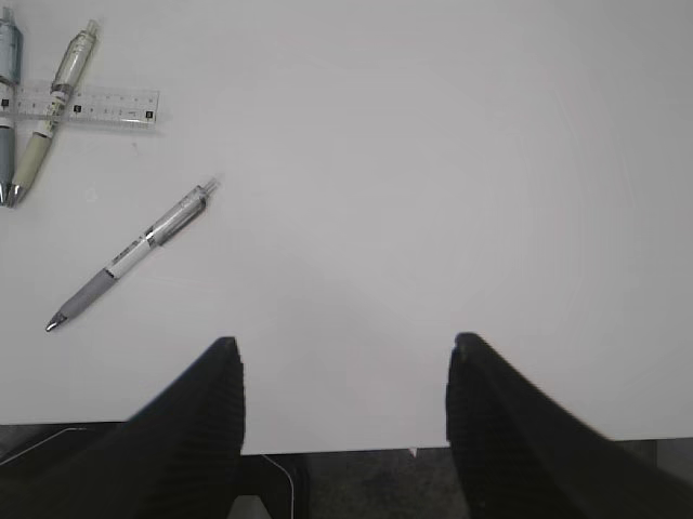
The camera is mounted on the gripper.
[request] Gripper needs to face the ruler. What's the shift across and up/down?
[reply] Left 0.173 m, then up 0.002 m
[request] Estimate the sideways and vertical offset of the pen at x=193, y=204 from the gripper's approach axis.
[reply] Left 0.101 m, then down 0.060 m
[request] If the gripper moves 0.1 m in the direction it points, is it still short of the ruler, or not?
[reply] Yep
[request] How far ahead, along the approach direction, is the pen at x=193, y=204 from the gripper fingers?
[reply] Approximately 0.255 m
